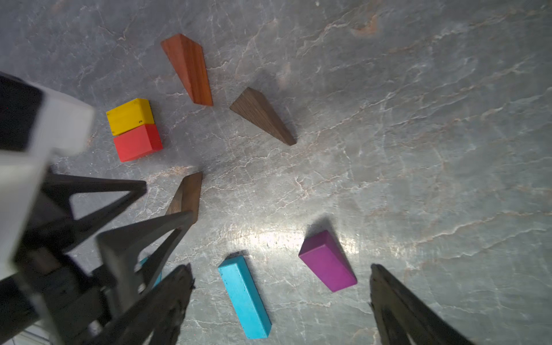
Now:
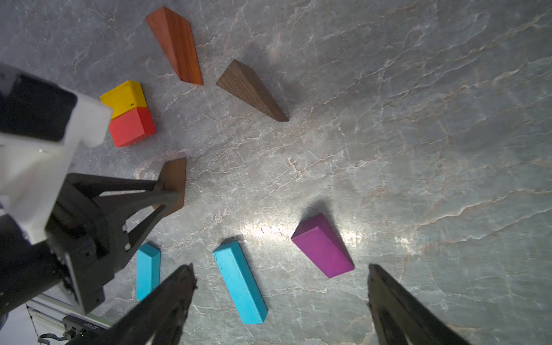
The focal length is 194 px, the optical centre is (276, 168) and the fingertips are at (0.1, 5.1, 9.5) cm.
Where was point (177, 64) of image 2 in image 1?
[190, 87]
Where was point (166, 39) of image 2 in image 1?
[181, 64]
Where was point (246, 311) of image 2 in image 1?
[250, 325]
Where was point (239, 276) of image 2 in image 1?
[244, 291]
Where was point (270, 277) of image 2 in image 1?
[274, 291]
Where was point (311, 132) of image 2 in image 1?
[318, 154]
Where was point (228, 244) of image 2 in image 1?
[233, 259]
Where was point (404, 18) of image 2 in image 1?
[403, 57]
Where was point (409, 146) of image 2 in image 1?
[408, 170]
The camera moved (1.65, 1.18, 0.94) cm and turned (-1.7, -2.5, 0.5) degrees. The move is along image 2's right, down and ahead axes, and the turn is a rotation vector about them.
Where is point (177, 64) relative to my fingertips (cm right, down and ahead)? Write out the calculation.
Match in image 1: (190, 87)
Lens distortion: small
Without the rotation = (190, 87) rotated by (1.7, 2.5, -0.5) degrees = (198, 82)
Parallax in x = 198 − 177 = 21 px
Pixels from centre = 198 − 276 = -78 px
Depth = (focal length × move right − pixels from centre × move ahead) / parallax = (194 × 1.65 − (-78) × 0.94) / 21 = (320.1 − (-73.32)) / 21 = 393.42 / 21 = 18.7 cm
Right of the camera ≈ -9.6 cm
Down from the camera ≈ -9.4 cm
Offset = (right, down, depth) − fingertips = (-9.6, -9.4, 18.7) − (0.1, 5.1, 9.5) = (-9.7, -14.5, 9.2) cm
Would closing now pinch that exact spot? no
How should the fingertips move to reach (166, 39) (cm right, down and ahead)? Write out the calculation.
Match in image 1: (181, 64)
Lens distortion: small
Without the rotation = (181, 64) rotated by (1.7, 2.5, -0.5) degrees = (189, 59)
Parallax in x = 189 − 166 = 23 px
Pixels from centre = 189 − 276 = -87 px
Depth = (focal length × move right − pixels from centre × move ahead) / parallax = (194 × 1.65 − (-87) × 0.94) / 23 = (320.1 − (-81.78)) / 23 = 401.88 / 23 = 17.5 cm
Right of the camera ≈ -9.9 cm
Down from the camera ≈ -10.9 cm
Offset = (right, down, depth) − fingertips = (-9.9, -10.9, 17.5) − (0.1, 5.1, 9.5) = (-10.0, -16.0, 8.0) cm
Would closing now pinch that exact spot? no
